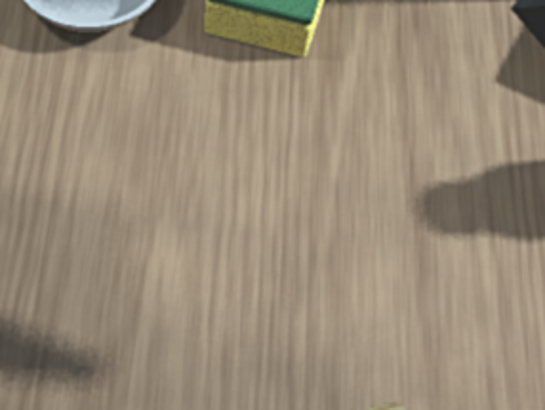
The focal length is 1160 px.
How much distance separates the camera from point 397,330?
53.2 cm

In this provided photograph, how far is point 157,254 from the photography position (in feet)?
1.777

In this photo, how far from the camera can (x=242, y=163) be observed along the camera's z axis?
57.5cm

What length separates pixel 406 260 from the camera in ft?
1.815
